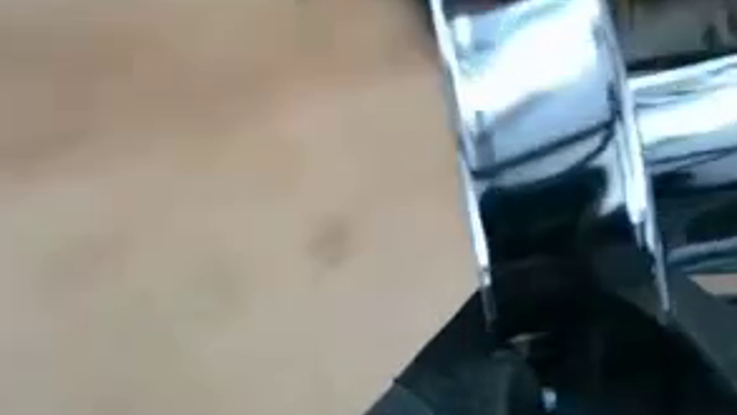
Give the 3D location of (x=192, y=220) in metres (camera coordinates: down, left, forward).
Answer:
(0.006, 0.080, 0.397)

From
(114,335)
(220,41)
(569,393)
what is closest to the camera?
(569,393)

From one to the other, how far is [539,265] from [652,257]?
0.042 feet

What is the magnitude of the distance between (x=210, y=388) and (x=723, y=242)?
0.923ft

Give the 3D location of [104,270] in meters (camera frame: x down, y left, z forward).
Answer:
(0.026, 0.107, 0.356)

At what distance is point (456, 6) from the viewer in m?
0.09

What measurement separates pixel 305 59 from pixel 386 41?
0.292 feet

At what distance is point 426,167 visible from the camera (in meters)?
0.54

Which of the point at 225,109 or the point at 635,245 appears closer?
the point at 635,245

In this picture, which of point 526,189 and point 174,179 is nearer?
point 526,189

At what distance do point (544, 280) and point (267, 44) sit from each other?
0.42 meters

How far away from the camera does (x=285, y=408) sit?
0.38 m

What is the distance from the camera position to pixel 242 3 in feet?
1.62

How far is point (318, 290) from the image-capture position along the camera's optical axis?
42.7 cm

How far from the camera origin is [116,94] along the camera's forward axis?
1.325ft

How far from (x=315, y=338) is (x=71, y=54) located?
0.17m

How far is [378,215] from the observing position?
48.4cm

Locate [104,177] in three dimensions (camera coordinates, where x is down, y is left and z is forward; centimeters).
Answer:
(-1.4, 11.3, 37.7)

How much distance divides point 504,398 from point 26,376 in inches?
11.14

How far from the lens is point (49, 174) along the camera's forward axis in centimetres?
36.1

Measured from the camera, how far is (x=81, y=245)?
0.35 m

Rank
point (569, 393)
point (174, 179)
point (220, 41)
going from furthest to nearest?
point (220, 41), point (174, 179), point (569, 393)

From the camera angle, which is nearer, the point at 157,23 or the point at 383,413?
the point at 383,413
